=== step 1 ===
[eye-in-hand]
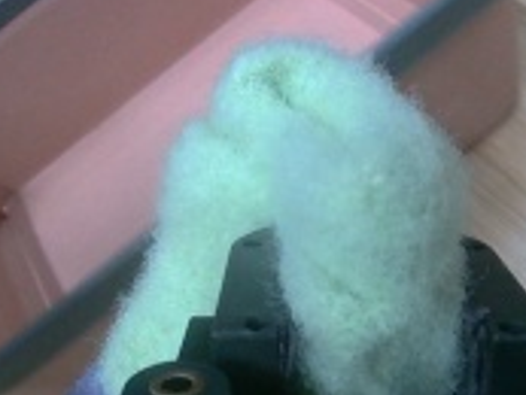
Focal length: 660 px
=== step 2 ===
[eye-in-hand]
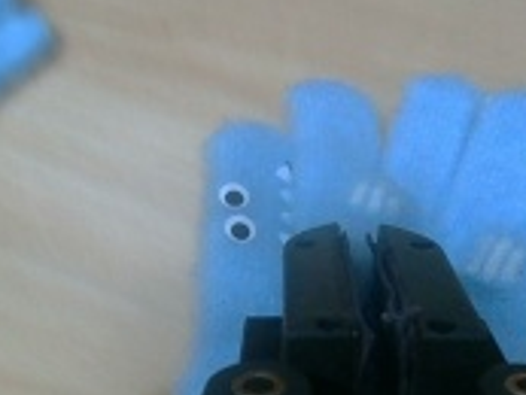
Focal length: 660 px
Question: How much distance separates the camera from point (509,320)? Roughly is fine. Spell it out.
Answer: thirteen centimetres

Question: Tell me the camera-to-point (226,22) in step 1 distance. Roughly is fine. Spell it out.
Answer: thirty-nine centimetres

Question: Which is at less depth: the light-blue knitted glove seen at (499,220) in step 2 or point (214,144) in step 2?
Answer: the light-blue knitted glove seen at (499,220) in step 2

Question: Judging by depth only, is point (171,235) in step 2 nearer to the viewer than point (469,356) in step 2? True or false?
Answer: false

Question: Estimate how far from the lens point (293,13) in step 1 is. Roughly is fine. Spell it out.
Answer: thirty-seven centimetres

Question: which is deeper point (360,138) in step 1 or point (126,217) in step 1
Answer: point (126,217) in step 1

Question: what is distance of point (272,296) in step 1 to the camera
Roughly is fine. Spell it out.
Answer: eight centimetres

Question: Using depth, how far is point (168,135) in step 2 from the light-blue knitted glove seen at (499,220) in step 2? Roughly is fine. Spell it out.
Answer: nine centimetres

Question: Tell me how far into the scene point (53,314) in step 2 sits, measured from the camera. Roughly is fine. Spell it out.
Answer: sixteen centimetres

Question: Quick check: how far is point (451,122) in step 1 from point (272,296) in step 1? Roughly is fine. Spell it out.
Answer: twenty centimetres

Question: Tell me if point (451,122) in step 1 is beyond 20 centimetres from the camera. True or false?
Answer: true

